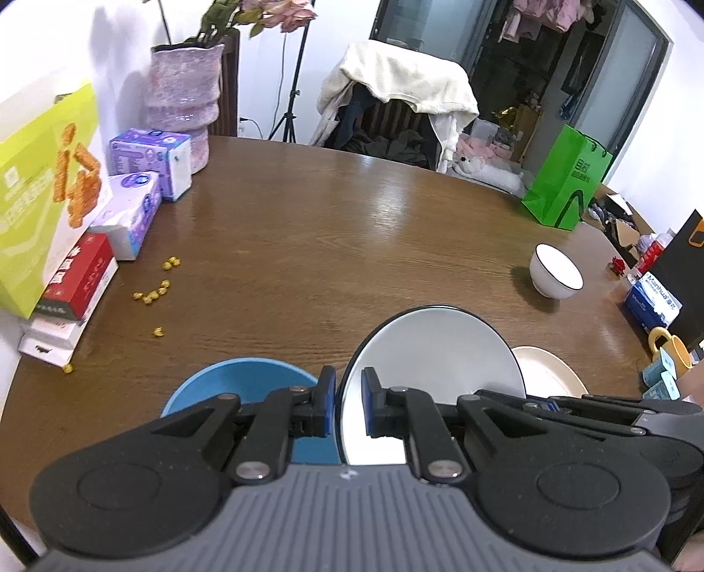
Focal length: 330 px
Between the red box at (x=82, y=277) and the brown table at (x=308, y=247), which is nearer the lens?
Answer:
red box
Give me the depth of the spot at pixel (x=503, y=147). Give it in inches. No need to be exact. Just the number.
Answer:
141
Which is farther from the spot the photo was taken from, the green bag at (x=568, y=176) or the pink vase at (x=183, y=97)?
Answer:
green bag
